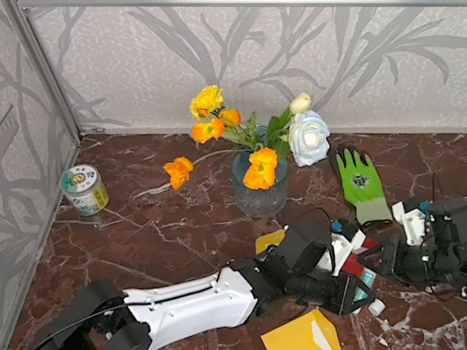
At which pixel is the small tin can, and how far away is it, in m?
(84, 185), 1.019 m
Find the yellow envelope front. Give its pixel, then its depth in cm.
(307, 347), 87.6 cm
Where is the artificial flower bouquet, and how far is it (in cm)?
(300, 131), 74.5 cm
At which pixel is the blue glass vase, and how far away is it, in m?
(251, 203), 1.083 m
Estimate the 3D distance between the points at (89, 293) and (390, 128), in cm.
97.5
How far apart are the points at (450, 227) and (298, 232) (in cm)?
21.5
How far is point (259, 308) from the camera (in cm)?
63.2
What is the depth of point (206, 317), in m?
0.554
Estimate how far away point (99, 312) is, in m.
0.467
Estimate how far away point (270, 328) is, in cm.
90.4
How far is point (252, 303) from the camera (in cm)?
60.3
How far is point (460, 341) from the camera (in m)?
0.885
